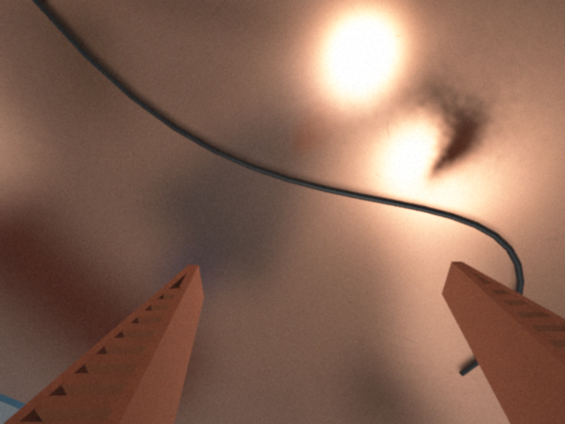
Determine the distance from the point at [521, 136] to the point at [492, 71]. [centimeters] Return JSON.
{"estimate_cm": 3.0}
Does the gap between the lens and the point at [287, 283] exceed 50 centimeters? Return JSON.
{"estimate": false}
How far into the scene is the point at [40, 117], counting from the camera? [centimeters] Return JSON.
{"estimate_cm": 19.7}
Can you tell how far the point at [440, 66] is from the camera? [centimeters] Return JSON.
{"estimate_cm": 12.5}
